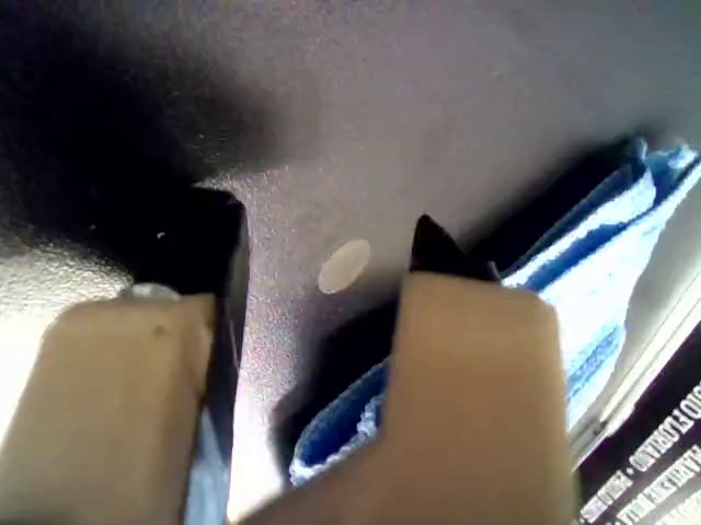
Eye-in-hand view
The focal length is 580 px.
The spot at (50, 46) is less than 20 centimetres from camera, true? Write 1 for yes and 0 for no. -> 1
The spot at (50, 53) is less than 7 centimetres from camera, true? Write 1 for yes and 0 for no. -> 0
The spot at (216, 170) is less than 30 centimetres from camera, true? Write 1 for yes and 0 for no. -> 1
